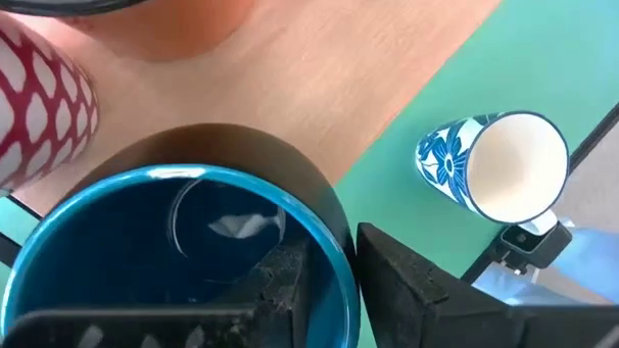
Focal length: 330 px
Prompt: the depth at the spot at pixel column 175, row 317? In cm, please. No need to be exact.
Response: roughly 3 cm

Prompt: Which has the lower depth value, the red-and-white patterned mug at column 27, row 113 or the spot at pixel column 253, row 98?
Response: the red-and-white patterned mug at column 27, row 113

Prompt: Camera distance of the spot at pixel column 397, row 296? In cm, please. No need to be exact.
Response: roughly 7 cm

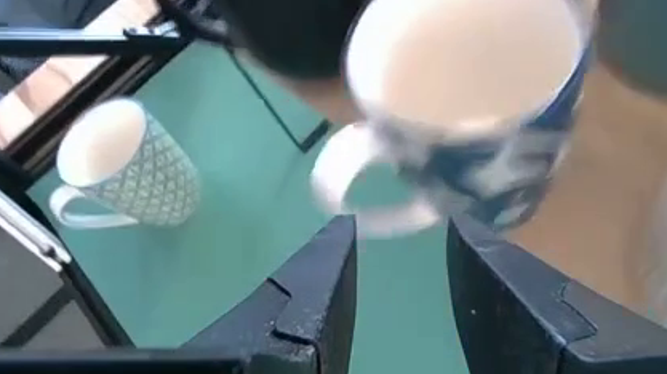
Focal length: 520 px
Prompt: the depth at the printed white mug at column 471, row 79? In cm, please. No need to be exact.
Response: roughly 17 cm

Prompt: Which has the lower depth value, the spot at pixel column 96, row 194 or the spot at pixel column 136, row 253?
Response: the spot at pixel column 96, row 194

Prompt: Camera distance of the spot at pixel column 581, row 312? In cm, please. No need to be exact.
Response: roughly 7 cm

